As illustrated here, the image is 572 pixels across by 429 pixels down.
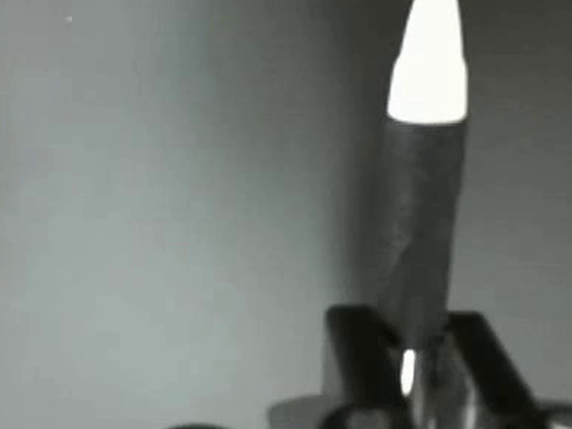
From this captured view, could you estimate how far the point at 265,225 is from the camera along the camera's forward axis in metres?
0.259

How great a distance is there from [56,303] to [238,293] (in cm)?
4.5

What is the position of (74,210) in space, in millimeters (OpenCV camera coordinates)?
(-50, -1, 253)

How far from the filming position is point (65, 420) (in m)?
0.275

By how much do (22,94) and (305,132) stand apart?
0.065m

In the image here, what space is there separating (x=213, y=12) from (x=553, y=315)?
0.369 feet

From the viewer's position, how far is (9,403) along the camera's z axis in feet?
0.890

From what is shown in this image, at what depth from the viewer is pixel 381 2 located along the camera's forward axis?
241 millimetres

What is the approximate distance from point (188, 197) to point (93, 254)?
0.027 m

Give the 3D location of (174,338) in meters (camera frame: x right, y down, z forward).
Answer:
(-0.028, 0.031, 0.268)

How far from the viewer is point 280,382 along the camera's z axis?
0.899ft

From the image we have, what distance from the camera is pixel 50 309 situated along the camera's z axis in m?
0.262

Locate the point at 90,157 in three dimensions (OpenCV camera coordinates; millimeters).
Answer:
(-46, -13, 249)

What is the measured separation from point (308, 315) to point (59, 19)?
0.305ft

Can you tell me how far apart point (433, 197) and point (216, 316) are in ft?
0.372

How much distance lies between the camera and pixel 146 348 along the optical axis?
0.268 m

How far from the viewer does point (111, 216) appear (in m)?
0.255

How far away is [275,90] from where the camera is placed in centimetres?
24.7
